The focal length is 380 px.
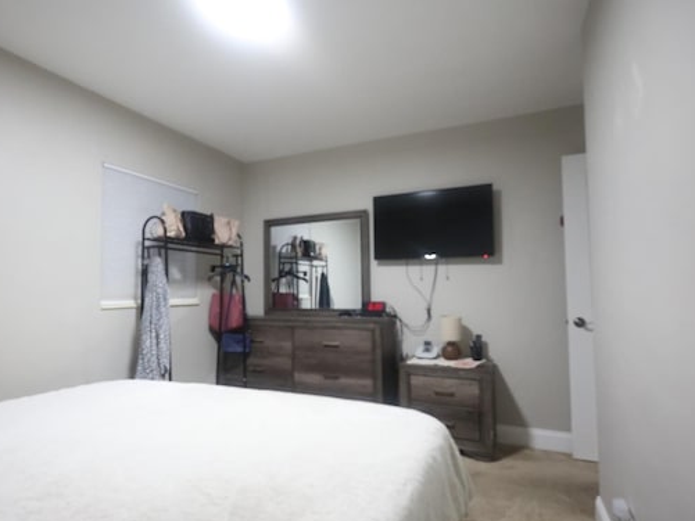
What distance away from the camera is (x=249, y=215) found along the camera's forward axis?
12.9ft

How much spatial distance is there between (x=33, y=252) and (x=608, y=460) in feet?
10.0

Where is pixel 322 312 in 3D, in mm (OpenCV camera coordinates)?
(-249, 488, 3502)

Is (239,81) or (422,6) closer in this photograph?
(422,6)

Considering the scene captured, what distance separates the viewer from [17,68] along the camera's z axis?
2.00 meters

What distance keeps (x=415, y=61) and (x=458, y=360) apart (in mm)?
2056

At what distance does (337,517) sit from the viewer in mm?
696

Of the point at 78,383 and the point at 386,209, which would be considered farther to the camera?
the point at 386,209

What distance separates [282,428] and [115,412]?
67cm

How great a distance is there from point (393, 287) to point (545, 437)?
5.13 feet

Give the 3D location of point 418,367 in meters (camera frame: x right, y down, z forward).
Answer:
(0.50, 0.79, 2.78)

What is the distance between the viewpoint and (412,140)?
3.40 metres

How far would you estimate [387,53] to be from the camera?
7.30 ft

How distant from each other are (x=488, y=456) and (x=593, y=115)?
2109mm

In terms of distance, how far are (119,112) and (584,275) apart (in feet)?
11.2

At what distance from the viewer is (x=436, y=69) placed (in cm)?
243

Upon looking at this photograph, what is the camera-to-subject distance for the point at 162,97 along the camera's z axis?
256cm

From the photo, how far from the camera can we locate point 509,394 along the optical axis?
2996 mm

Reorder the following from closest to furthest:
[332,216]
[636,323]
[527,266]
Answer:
[636,323] → [527,266] → [332,216]

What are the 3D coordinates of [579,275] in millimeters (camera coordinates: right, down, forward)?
(1525, 101, 2668)

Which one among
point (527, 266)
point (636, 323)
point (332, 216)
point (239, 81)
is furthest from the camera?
point (332, 216)

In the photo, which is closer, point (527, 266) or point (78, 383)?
point (78, 383)

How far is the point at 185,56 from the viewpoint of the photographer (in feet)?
6.95
